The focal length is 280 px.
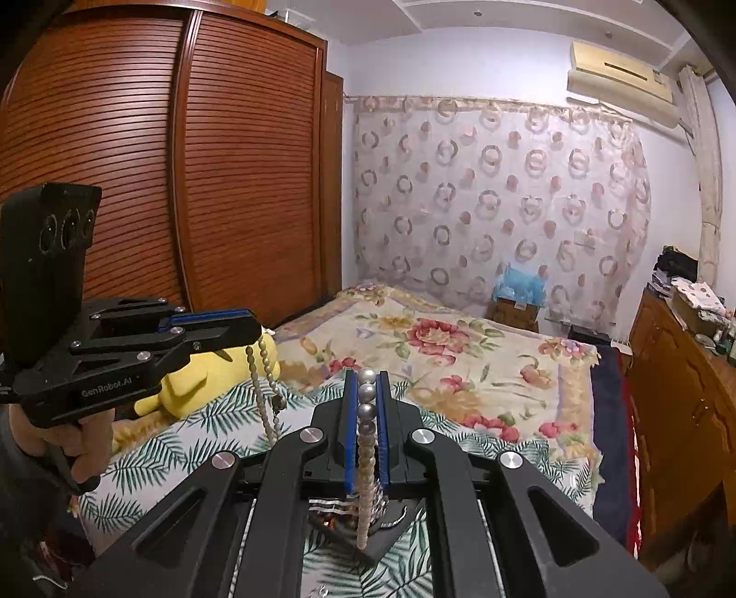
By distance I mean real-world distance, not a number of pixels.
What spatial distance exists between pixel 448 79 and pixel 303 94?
4.138 feet

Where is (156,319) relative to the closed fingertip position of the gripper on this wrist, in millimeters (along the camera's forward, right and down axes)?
(9, -130, -31)

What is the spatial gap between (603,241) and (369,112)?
6.643 ft

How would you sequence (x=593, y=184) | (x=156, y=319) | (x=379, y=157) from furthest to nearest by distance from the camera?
(x=379, y=157) > (x=593, y=184) > (x=156, y=319)

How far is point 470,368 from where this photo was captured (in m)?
1.028

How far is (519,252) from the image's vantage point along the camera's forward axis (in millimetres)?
1790

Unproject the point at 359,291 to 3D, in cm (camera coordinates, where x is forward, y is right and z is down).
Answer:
(154.6, -3.7, -10.1)

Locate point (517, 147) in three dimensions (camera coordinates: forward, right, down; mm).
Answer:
(1496, 1028, -1111)

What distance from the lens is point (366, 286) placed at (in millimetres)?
1597

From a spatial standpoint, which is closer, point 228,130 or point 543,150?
point 228,130

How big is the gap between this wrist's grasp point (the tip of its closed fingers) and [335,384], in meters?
0.808

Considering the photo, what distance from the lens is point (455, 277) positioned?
6.883ft

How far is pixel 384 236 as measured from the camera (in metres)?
2.277

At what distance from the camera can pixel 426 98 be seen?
5.427 ft

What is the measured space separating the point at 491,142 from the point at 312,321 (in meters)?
1.679

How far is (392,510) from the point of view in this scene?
295mm

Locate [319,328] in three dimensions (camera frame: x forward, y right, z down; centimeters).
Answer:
(118.5, -20.1, 7.5)

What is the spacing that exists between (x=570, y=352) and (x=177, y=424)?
145.0 centimetres

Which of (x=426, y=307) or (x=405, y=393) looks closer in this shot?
(x=405, y=393)

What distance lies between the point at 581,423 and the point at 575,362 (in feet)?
1.291

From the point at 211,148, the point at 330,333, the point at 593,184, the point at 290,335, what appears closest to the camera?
the point at 211,148

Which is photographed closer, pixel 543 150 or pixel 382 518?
pixel 382 518

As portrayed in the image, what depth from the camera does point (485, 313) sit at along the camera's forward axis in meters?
2.058

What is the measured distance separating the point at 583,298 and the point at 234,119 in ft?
7.400

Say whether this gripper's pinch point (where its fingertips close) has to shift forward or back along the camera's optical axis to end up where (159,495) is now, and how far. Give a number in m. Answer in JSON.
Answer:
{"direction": "forward", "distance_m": 0.136}

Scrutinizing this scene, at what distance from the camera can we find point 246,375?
755mm

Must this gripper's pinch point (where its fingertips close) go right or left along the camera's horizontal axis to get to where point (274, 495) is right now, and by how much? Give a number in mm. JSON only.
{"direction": "left", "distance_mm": 23}
